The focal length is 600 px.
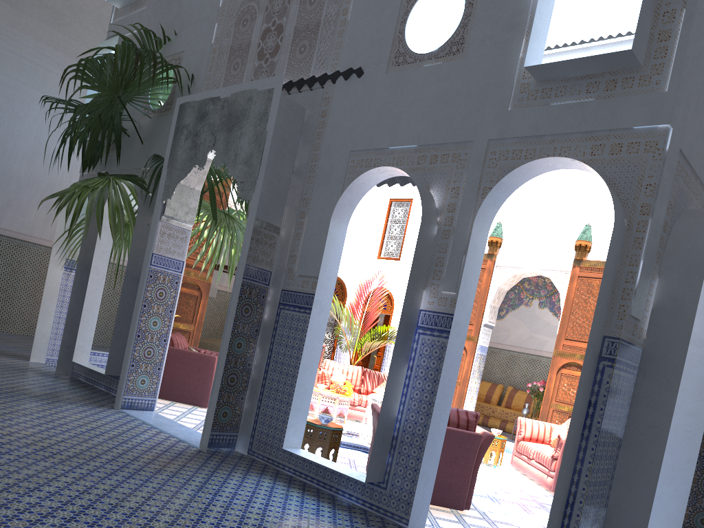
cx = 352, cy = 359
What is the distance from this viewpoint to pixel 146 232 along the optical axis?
200 inches

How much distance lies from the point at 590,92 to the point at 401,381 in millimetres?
1603

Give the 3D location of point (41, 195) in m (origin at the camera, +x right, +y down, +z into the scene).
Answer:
(-4.41, -2.32, 8.55)

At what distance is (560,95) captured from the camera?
9.14 feet

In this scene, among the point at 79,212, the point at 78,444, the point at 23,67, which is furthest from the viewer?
the point at 23,67

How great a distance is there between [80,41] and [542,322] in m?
8.18

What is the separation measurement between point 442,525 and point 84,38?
28.4 ft

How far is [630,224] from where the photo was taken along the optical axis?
2.51m

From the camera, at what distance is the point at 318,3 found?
158 inches

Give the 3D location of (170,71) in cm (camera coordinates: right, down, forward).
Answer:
(-167, -264, 554)

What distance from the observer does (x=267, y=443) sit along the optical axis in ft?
12.5

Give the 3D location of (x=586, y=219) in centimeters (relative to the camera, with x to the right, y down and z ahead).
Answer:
(287, -171, 739)

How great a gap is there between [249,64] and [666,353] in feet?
11.6

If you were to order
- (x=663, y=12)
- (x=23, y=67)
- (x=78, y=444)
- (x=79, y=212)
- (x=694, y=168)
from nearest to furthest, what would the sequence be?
(x=663, y=12) < (x=694, y=168) < (x=78, y=444) < (x=79, y=212) < (x=23, y=67)

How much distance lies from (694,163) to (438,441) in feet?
5.71

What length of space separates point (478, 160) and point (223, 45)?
9.13 feet

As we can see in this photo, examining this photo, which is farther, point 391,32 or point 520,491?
point 520,491

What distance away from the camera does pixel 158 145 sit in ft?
17.1

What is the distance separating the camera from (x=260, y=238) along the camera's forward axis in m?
3.88

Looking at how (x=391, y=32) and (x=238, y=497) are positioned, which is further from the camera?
(x=391, y=32)

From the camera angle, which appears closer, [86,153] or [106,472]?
[106,472]

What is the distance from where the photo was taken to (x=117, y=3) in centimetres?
598

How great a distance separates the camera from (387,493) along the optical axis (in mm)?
3157
